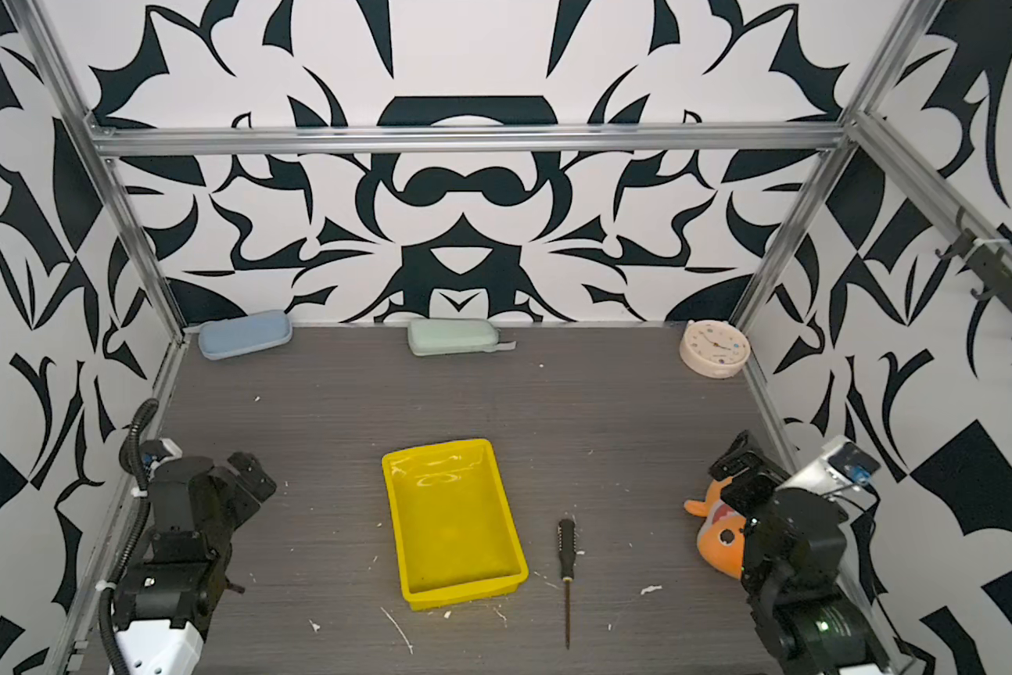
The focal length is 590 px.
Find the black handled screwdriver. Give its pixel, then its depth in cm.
(565, 534), 92.3 cm
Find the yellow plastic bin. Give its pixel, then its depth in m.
(455, 538), 0.930 m
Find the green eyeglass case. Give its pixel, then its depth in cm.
(425, 338), 117.1 cm
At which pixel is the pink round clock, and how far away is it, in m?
(713, 348), 1.165 m
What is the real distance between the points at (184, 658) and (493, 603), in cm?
47.6
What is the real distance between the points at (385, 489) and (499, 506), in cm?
17.6
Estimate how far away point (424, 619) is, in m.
0.860
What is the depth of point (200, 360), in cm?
116.9
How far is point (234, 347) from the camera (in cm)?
117.4
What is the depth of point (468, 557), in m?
0.920
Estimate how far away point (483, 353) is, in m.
1.185
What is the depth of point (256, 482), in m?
0.723
